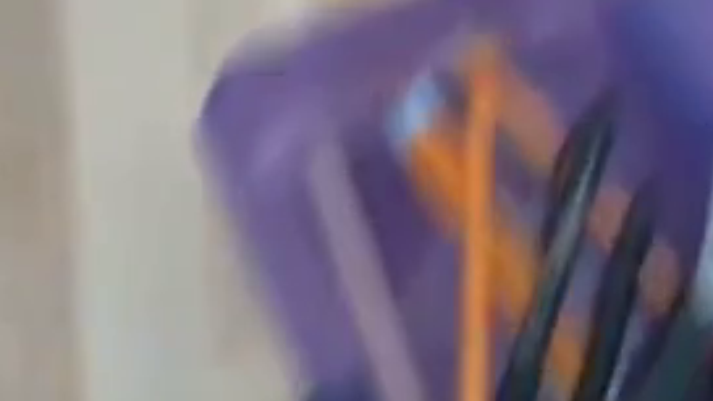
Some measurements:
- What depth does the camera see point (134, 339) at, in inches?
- Approximately 11.4 in.
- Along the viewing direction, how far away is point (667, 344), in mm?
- Approximately 239 mm.
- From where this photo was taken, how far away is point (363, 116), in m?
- Approximately 0.297 m.
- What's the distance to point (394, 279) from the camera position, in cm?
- Approximately 27.6 cm.
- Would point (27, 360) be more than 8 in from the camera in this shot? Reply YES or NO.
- YES.
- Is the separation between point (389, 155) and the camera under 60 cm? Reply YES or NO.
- YES.
